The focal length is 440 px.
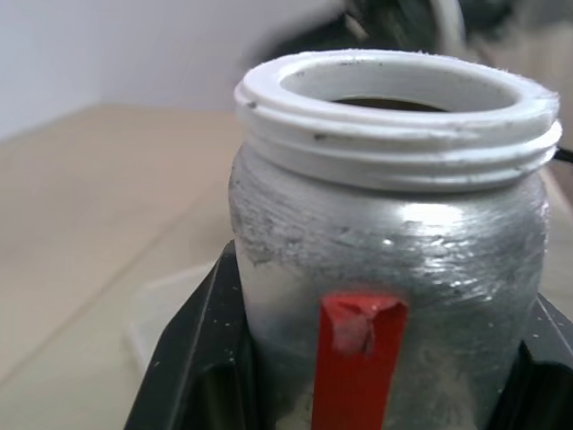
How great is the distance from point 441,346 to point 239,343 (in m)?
0.027

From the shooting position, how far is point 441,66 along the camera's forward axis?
2.60 inches

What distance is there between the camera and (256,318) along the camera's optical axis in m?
0.061

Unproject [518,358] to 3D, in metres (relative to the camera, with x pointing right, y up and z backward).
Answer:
(0.034, -0.021, -0.061)

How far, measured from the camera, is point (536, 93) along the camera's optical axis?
58mm

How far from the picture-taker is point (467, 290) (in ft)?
0.172

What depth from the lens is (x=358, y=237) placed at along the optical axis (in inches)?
2.06

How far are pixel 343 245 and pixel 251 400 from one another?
29 millimetres

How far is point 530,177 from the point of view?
0.182 feet

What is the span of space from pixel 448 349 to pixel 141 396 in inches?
1.59

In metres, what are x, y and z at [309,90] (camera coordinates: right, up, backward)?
(0.003, 0.019, -0.066)

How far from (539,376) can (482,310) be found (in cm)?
1.6

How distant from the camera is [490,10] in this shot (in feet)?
0.761

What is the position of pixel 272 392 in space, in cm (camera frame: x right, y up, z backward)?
(-0.2, -2.6, -6.4)

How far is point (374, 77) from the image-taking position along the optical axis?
69 millimetres

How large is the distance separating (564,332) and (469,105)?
0.125 ft

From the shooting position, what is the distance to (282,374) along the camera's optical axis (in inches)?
2.41
